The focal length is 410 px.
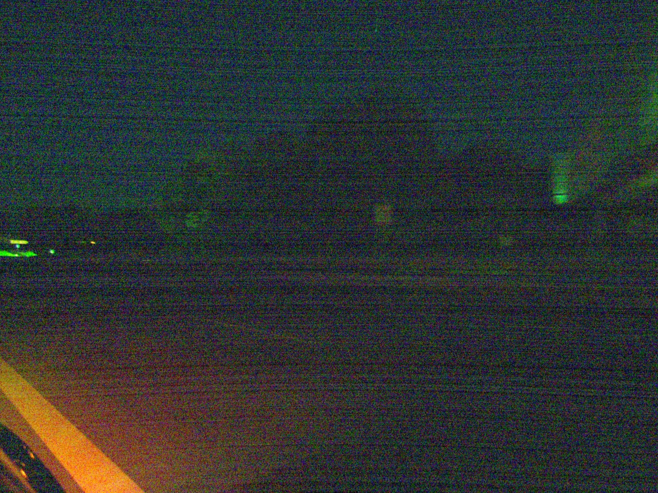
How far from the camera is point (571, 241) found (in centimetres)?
2793

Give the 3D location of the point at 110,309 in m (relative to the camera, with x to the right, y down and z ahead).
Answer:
(-5.61, 1.58, 10.72)

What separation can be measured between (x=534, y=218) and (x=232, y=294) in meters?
30.3

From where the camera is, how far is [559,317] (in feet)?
26.1

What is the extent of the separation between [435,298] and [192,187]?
5014 cm

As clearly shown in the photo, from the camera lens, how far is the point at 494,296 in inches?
368

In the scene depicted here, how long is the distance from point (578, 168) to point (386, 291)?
3494 centimetres

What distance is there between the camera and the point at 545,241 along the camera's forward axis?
94.7 feet

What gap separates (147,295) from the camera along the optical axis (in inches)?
555

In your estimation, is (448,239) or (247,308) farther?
(448,239)

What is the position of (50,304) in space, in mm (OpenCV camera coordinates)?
(-8115, 1648, 12270)

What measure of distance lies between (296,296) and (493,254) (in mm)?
21665

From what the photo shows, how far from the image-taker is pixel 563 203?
35.4 meters

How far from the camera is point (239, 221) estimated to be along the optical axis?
5197 cm

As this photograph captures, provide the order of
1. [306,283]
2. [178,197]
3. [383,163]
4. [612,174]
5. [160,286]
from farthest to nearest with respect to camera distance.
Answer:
[178,197] → [383,163] → [612,174] → [160,286] → [306,283]

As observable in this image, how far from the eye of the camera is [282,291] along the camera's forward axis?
13.5 meters

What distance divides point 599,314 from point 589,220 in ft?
102

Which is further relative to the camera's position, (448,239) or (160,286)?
(448,239)

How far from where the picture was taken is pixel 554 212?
115 ft

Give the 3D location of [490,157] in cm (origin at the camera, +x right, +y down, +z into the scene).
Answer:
(1349, -721, 3374)

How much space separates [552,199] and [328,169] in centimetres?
2698

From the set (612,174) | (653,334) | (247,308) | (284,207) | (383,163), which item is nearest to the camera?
(653,334)
